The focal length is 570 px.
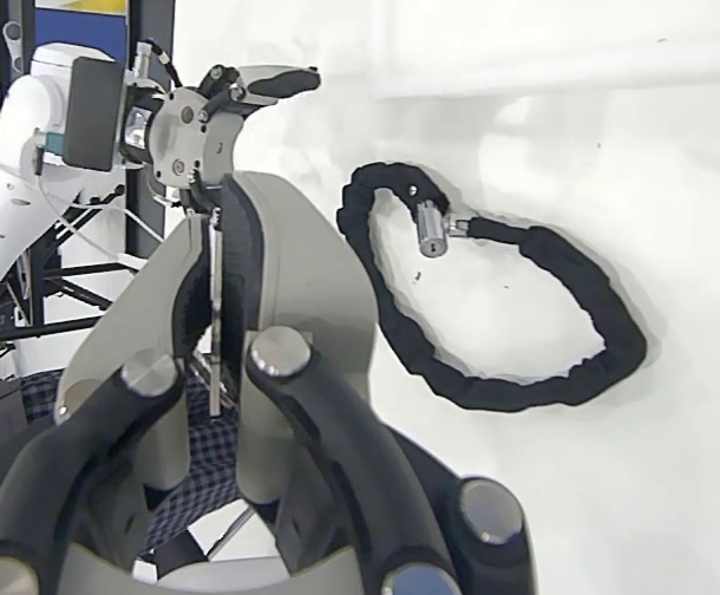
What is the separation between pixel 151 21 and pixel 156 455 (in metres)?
1.372

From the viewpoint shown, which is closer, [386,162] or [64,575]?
[64,575]

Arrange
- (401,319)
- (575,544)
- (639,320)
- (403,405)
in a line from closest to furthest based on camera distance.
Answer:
(639,320)
(575,544)
(401,319)
(403,405)

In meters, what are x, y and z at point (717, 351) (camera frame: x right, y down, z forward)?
(0.186, 0.028, 0.340)

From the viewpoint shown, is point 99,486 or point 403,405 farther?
point 403,405

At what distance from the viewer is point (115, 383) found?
0.078 meters

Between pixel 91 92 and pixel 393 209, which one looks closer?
pixel 91 92

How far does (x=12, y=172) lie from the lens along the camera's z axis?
0.434 m

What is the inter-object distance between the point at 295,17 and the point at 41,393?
0.731m

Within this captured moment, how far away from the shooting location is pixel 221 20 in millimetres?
634

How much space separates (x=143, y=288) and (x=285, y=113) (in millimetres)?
519

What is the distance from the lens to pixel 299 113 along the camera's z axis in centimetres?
56.5

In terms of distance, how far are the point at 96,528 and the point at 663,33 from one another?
12.91 inches

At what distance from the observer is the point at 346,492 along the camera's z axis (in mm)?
71

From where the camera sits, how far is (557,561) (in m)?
0.436

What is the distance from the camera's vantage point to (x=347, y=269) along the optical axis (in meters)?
0.101

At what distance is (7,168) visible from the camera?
43.2 centimetres

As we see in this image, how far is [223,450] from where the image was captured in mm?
1070

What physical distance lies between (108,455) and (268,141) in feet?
1.908

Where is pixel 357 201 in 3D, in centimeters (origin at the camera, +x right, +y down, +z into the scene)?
(-0.5, -8.1, 48.9)

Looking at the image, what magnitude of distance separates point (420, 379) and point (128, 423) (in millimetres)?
437

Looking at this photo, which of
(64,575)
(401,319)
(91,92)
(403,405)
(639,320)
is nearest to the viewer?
(64,575)

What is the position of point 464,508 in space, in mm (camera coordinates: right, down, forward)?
(12, 26, 78)
